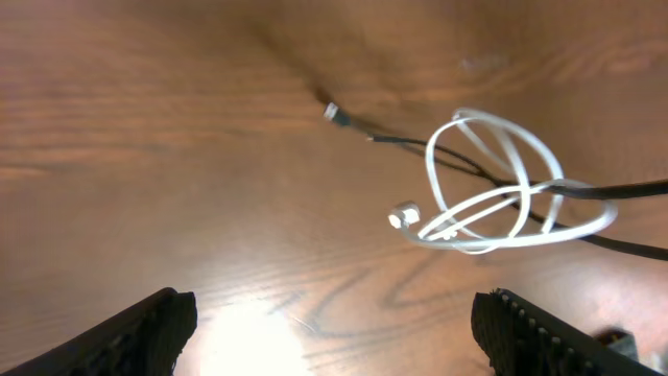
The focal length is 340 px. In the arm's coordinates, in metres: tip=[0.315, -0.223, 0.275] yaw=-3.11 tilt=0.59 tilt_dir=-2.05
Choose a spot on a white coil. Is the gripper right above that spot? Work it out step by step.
White coil: at (436, 235)
Spot straight below the gripper: (253, 230)
Offset right in the picture: about 0.224 m
Offset up in the picture: about -0.009 m
Picture right, in the arm's axes = (cos(yaw), sin(yaw)) = (cos(-3.11), sin(-3.11)) = (-1.000, -0.032)
Picture up, in the arm's axes = (-sin(yaw), cos(yaw)) = (0.032, -1.000)
Move = offset right * picture right + offset up * picture up = 0.224 * (-1.000, -0.032) + (-0.009) * (0.032, -1.000) = (-0.224, 0.002) m
New position = tip + move = (0.315, -0.223) + (-0.224, 0.002) = (0.091, -0.221) m
Distance to move = sqrt((-0.224)^2 + 0.002^2) = 0.224 m
Lined up (within 0.02 m)? 0.224 >= 0.02, so no
